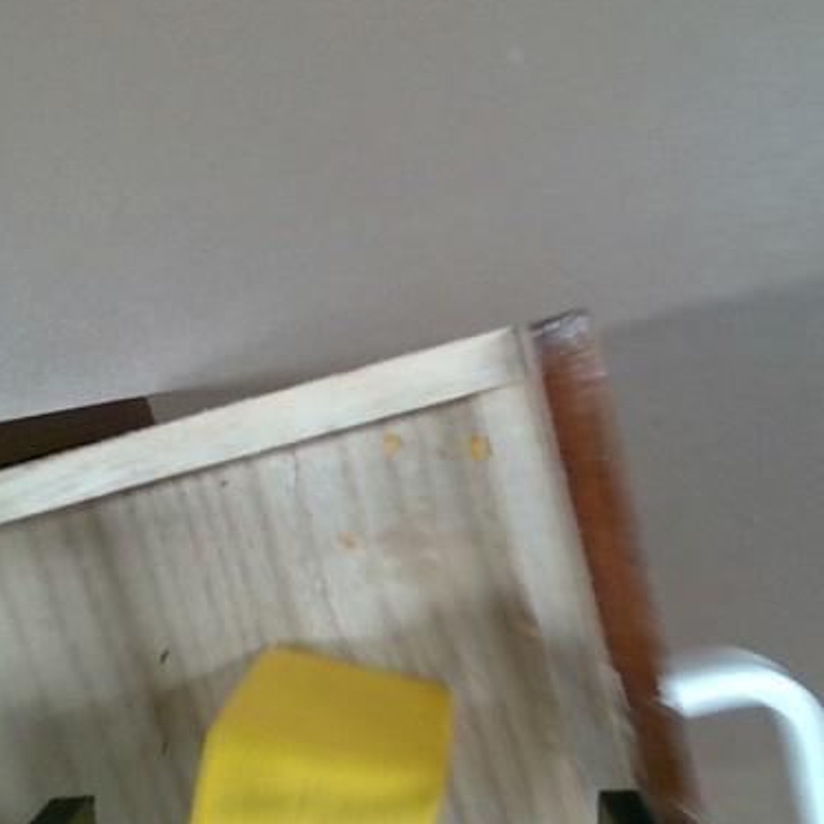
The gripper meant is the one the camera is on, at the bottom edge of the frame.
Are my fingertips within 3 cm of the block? yes
